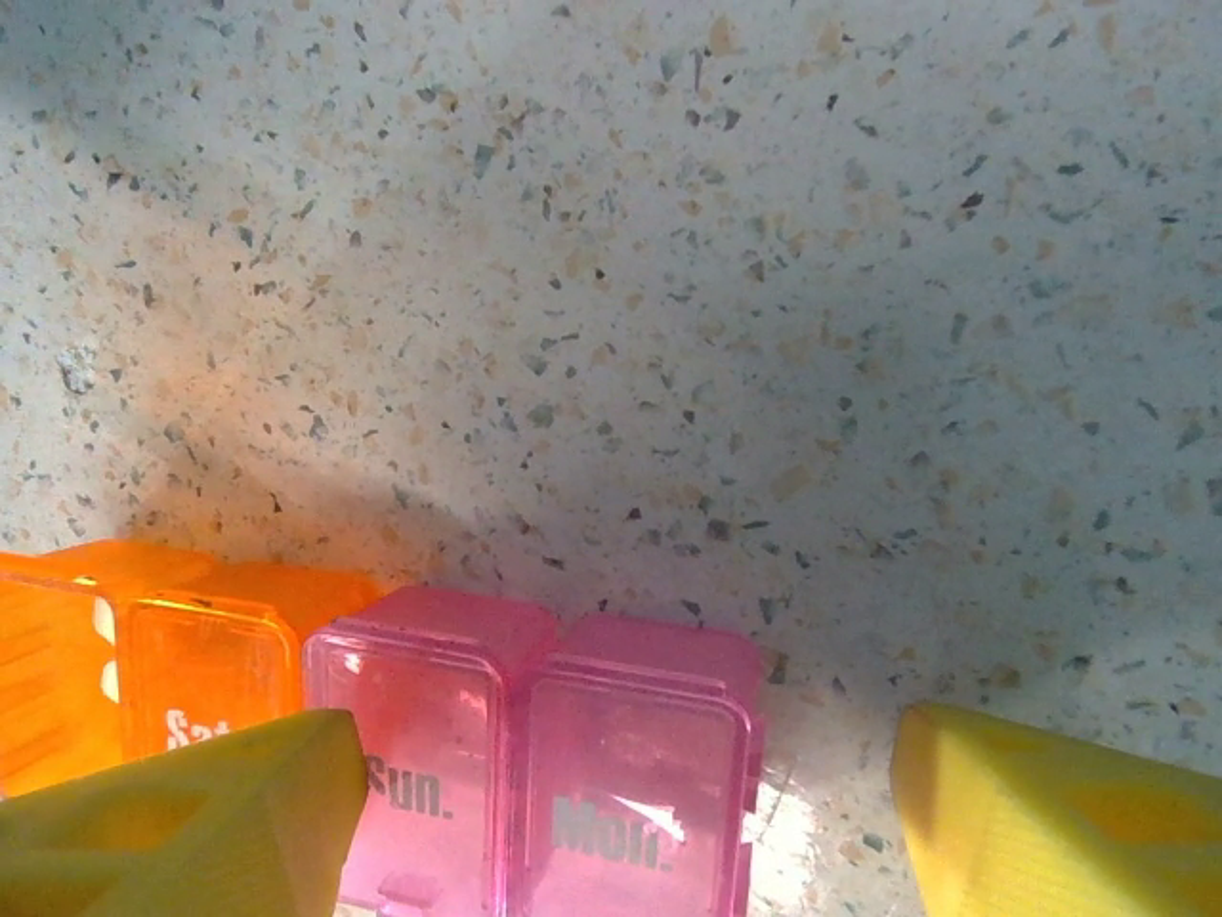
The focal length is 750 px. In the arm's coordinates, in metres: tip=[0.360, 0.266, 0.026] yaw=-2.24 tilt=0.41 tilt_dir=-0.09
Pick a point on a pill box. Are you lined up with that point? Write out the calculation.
Pill box: at (642, 744)
Going straight down, the gripper lands at: (625, 743)
Error right in the picture ≈ 0.004 m
Error up in the picture ≈ 0.005 m
Picture right, in the arm's axes = (cos(yaw), sin(yaw)) = (cos(-2.24), sin(-2.24)) = (-0.620, -0.784)
Picture up, in the arm's axes = (-sin(yaw), cos(yaw)) = (0.784, -0.620)
Move = error right * picture right + error up * picture up = 0.004 * (-0.620, -0.784) + 0.005 * (0.784, -0.620) = (0.001, -0.006) m
Goal = tip + move = (0.360, 0.266) + (0.001, -0.006) = (0.361, 0.260) m
Distance to move = sqrt(0.001^2 + (-0.006)^2) = 0.006 m
Lined up (within 0.02 m)? 0.006 < 0.02, so yes
